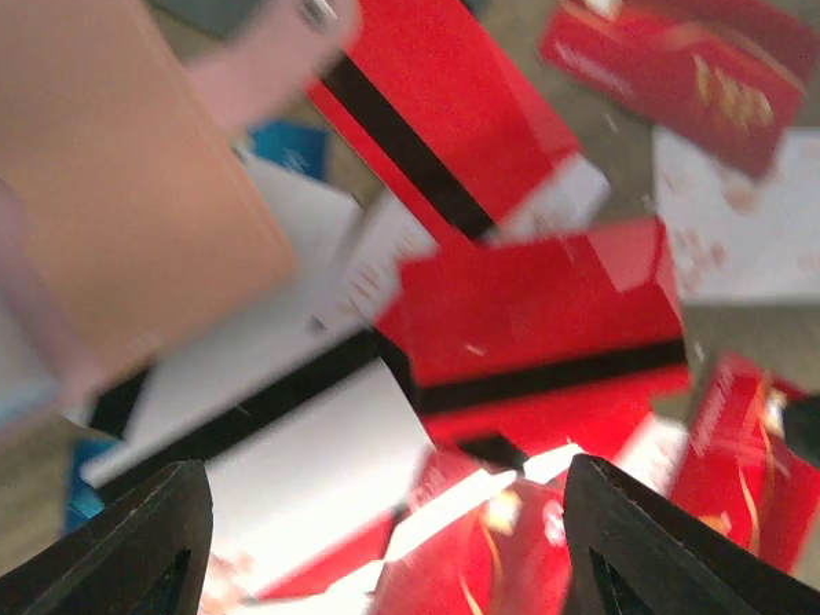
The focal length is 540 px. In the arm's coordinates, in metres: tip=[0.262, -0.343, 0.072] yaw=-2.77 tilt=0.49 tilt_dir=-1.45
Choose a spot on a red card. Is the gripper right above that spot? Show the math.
Red card: at (659, 35)
Where the gripper would land: (362, 425)
Gap right in the image ≈ 0.095 m
Gap up in the image ≈ 0.117 m
Image right, in the arm's axes = (cos(yaw), sin(yaw)) = (cos(-2.77), sin(-2.77)) = (-0.932, -0.363)
Image up, in the arm's axes = (-sin(yaw), cos(yaw)) = (0.363, -0.932)
Move = gap right · image right + gap up · image up = 0.095 · (-0.932, -0.363) + 0.117 · (0.363, -0.932) = (-0.046, -0.144) m
Target = tip + move = (0.262, -0.343) + (-0.046, -0.144) = (0.216, -0.487) m
Length of the move = √((-0.046)² + (-0.144)²) = 0.151 m
Lined up (within 0.02 m)? 0.151 ≥ 0.02, so no
